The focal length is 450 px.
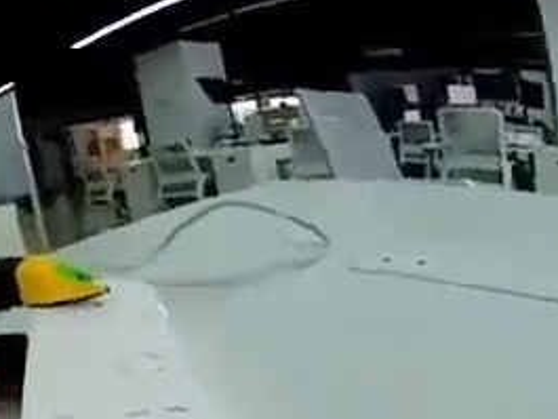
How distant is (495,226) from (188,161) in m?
3.471

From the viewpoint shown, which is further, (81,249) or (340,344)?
(81,249)

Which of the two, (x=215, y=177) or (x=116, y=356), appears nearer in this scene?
(x=116, y=356)

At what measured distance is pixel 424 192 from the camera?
80.5 centimetres

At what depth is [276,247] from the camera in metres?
0.486

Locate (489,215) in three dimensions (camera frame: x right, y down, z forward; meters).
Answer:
(0.311, -0.010, 0.602)

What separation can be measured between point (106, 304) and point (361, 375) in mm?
140

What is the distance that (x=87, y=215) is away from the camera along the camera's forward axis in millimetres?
4943

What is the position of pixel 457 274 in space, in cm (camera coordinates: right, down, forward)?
(16.0, 4.6, 36.7)

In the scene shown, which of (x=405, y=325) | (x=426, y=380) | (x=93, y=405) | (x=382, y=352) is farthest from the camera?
(x=405, y=325)

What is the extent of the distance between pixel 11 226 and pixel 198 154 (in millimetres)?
2189

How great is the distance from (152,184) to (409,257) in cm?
394.3

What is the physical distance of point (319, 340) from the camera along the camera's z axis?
0.266m

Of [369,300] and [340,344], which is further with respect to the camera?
[369,300]

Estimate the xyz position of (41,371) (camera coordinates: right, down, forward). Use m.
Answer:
(-0.086, 0.058, 0.137)

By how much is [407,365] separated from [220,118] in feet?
20.425

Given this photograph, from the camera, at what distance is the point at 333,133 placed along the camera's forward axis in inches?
52.78

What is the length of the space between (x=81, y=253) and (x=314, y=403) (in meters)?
0.464

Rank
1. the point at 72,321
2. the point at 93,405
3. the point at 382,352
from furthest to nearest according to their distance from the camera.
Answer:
the point at 382,352 → the point at 72,321 → the point at 93,405

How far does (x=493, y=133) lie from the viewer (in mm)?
2625

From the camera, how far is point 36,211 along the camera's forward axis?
2119mm

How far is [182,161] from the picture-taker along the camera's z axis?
151.15 inches

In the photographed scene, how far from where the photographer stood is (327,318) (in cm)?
29.6
